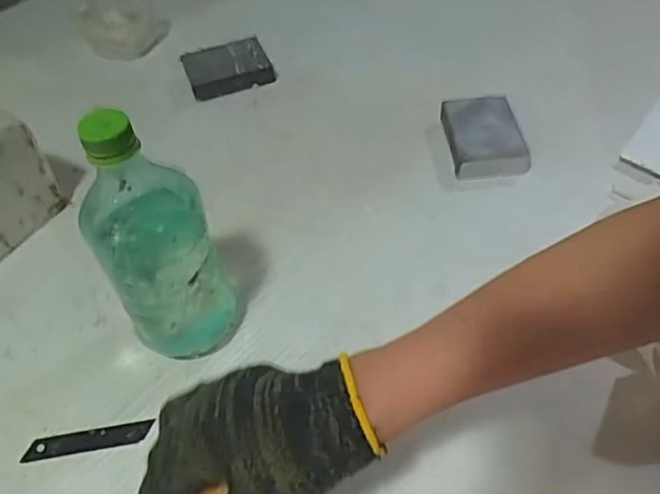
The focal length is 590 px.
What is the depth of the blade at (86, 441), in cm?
43.8
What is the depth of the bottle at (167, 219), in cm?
41.6
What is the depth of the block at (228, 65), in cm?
72.6
